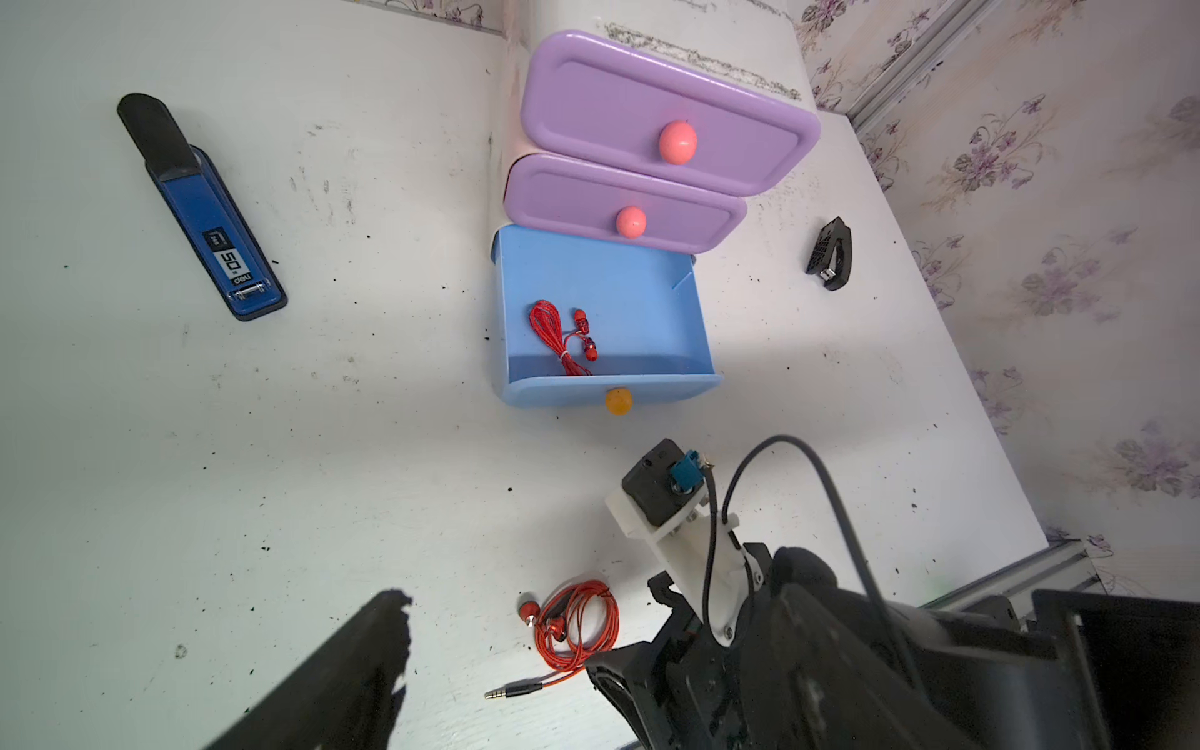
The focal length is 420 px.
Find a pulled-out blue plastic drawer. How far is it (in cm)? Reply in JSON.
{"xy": [630, 285], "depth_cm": 45.7}
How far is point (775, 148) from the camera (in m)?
0.28
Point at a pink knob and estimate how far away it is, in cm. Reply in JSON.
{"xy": [677, 142], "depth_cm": 26.1}
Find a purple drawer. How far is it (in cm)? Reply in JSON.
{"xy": [569, 196], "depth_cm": 31.6}
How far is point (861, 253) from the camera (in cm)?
63.9
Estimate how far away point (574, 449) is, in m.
0.38
